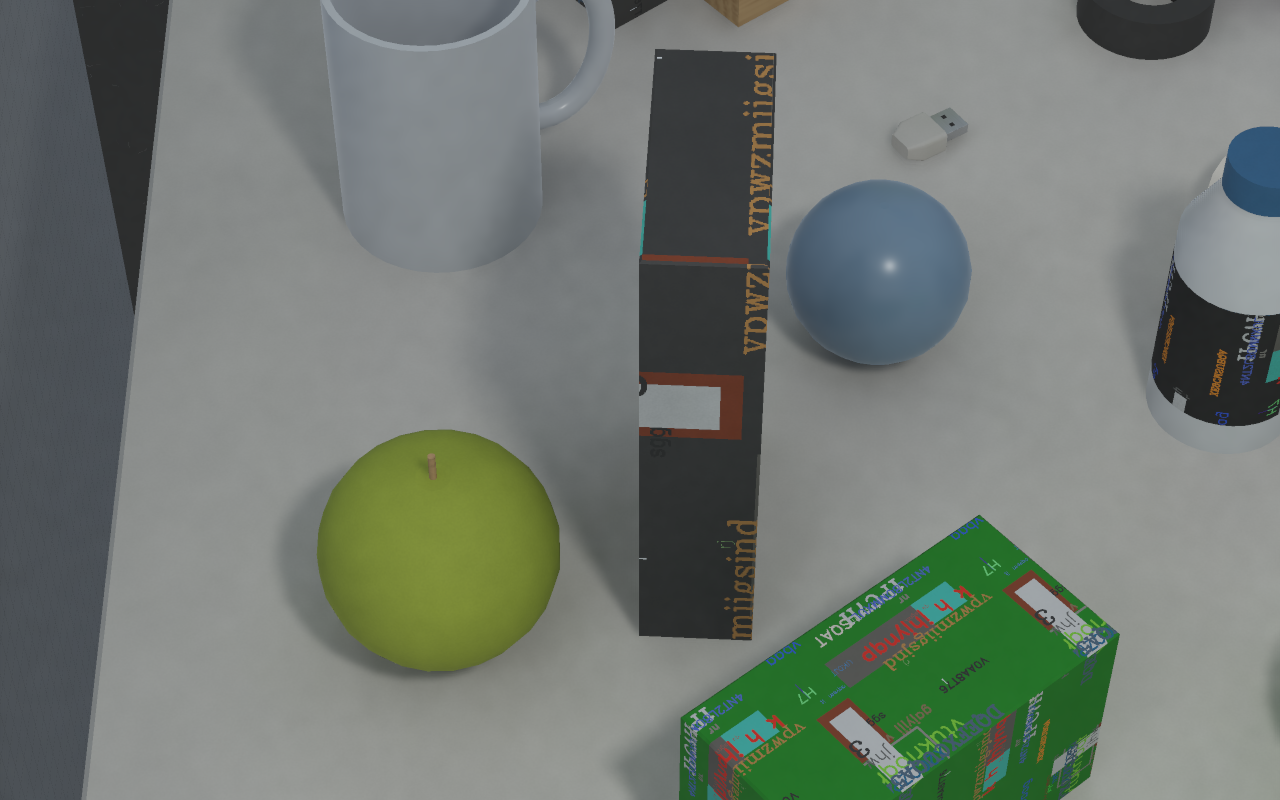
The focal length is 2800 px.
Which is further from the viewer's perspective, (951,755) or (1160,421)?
(1160,421)

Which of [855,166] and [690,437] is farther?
[855,166]

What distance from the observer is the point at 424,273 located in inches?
41.56

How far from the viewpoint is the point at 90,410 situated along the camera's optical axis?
159.0 cm

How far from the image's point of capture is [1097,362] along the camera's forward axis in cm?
102.5

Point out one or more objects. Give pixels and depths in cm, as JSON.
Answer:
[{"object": "ball", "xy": [878, 272], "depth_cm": 97.6}]

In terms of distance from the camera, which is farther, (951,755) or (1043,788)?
(1043,788)

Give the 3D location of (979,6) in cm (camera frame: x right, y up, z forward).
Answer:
(14.1, 16.3, 115.9)

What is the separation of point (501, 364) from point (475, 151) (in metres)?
0.08

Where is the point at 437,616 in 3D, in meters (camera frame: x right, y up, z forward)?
(-0.064, -0.068, 0.884)

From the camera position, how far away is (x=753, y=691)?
0.83 metres

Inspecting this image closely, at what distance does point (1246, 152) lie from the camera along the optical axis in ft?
3.04

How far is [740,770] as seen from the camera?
81.2 centimetres

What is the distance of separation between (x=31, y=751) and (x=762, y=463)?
1.787 feet

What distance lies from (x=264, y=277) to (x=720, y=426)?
0.26 m

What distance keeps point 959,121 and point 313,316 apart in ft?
0.87

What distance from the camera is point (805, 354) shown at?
1028 millimetres

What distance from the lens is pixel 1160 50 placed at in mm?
1133
